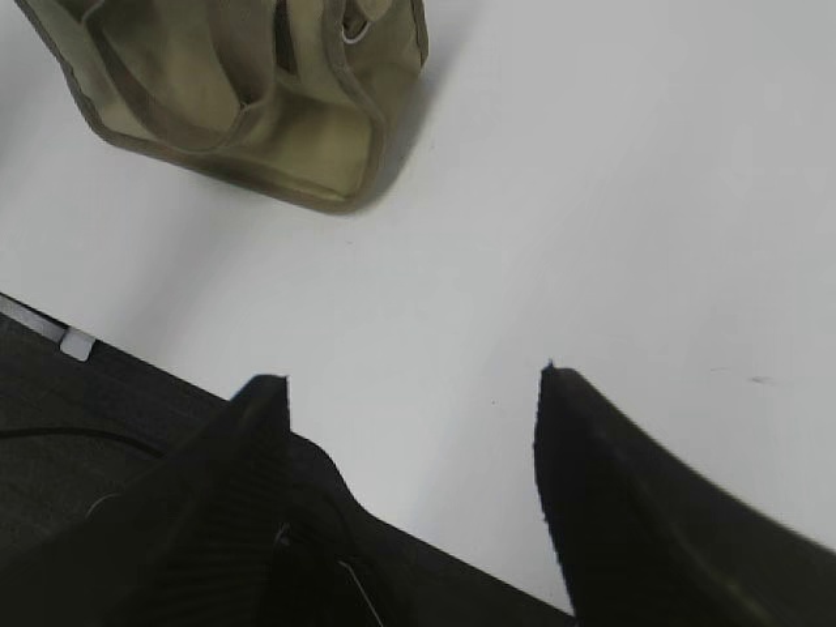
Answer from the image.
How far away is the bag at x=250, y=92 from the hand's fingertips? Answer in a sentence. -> That's about 33.4 centimetres.
